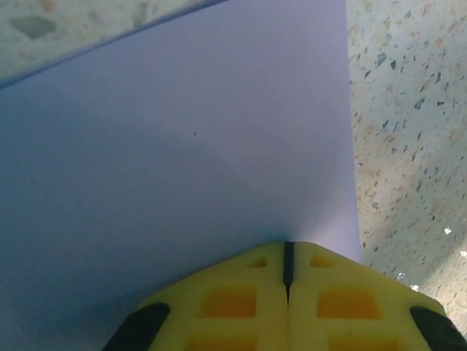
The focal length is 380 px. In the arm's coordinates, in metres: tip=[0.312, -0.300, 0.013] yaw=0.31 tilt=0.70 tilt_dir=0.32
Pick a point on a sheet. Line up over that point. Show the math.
Sheet: at (165, 134)
Going straight down, the gripper lands at: (285, 260)
Offset right in the image ≈ -0.025 m
Offset up in the image ≈ 0.045 m
Image right, in the arm's axes = (cos(yaw), sin(yaw)) = (cos(0.31), sin(0.31)) = (0.952, 0.305)
Image up, in the arm's axes = (-sin(yaw), cos(yaw)) = (-0.305, 0.952)
Move = offset right · image right + offset up · image up = -0.025 · (0.952, 0.305) + 0.045 · (-0.305, 0.952) = (-0.038, 0.035) m
Target = tip + move = (0.312, -0.300) + (-0.038, 0.035) = (0.274, -0.265) m
Distance to move = √((-0.038)² + 0.035²) = 0.052 m
Lined up already (within 0.02 m)? 0.052 ≥ 0.02, so no
